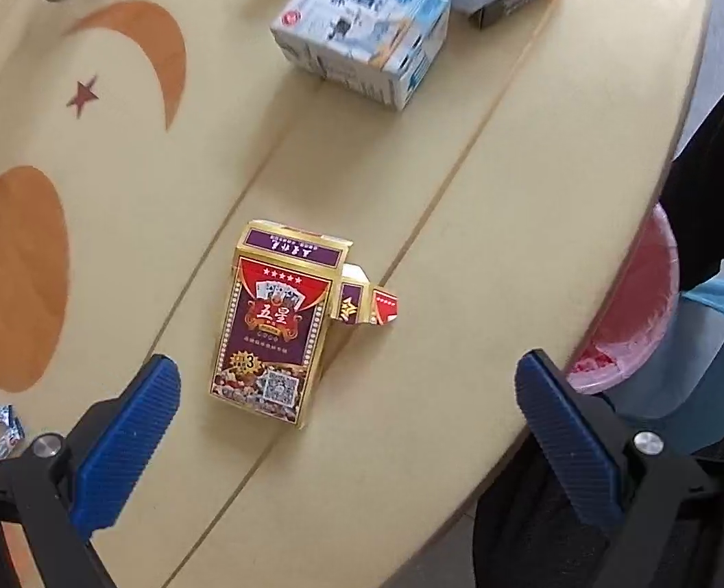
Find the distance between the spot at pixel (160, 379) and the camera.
Maybe 3.9 inches.
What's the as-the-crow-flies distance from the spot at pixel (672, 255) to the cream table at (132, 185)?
I'd say 20.8 inches.
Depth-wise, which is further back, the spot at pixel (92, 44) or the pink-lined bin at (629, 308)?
The pink-lined bin at (629, 308).
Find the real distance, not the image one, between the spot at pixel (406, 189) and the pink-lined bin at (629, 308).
Close to 15.5 inches.
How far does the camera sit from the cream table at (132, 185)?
Close to 10.1 inches.
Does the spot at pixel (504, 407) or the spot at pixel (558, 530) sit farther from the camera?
The spot at pixel (558, 530) sits farther back.
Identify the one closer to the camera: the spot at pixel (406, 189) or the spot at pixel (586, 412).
the spot at pixel (586, 412)
